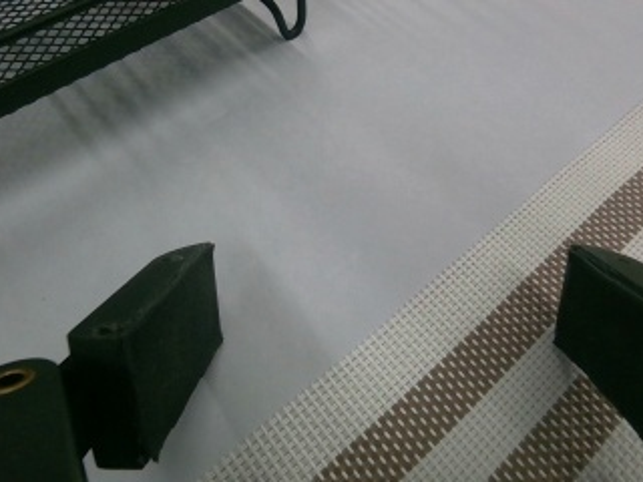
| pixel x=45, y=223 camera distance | 11.9 cm |
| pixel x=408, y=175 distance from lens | 12.1 cm |
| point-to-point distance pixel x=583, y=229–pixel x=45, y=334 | 13.4 cm |
